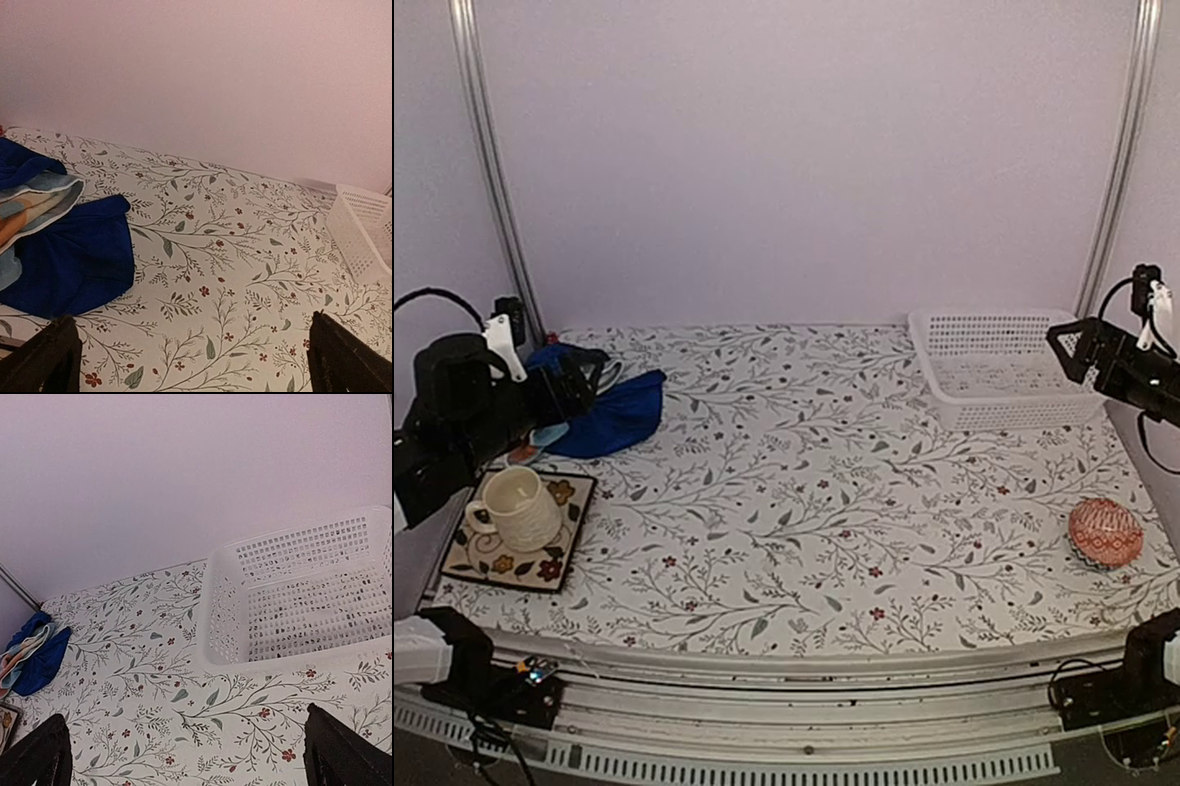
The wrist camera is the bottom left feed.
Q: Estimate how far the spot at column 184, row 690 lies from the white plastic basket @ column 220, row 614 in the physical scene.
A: 5.7 inches
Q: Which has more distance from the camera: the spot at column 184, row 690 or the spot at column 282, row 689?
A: The spot at column 184, row 690
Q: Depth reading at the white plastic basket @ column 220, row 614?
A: 17.3 inches
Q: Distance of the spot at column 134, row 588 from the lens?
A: 28.6 inches
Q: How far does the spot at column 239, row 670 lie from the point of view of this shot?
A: 12.8 inches
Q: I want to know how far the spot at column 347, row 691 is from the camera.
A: 13.2 inches
